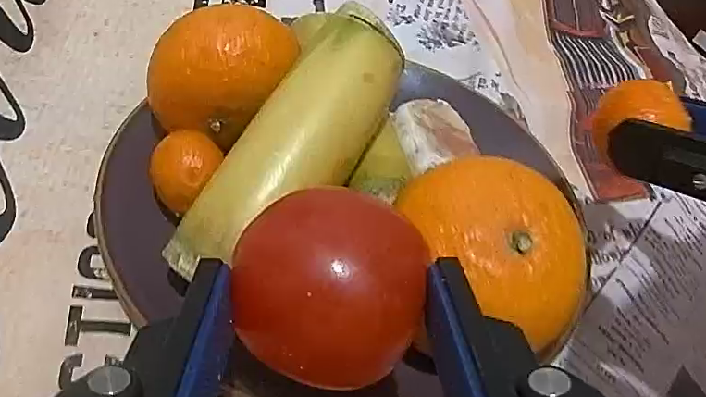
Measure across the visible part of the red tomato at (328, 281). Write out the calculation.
Actual span ≈ 4.5 cm
Opposite edges: (316, 389), (339, 187)
Span in the image = √((339 − 316)² + (389 − 187)²) = 203 px
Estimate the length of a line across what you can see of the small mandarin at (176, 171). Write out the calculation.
Actual span ≈ 2.8 cm
Opposite edges: (158, 197), (204, 133)
Span in the image = √((204 − 158)² + (197 − 133)²) = 79 px
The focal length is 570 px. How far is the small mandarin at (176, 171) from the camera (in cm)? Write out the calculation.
Depth = focal length × actual span ÷ span in the image = 570 × 2.8 ÷ 79 = 20.2 cm
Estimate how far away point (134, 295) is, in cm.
16.4
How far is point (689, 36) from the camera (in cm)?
156.8
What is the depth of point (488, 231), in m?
0.153
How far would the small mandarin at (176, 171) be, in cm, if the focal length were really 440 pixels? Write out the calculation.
Depth = focal length × actual span ÷ span in the image = 440 × 2.8 ÷ 79 = 15.6 cm
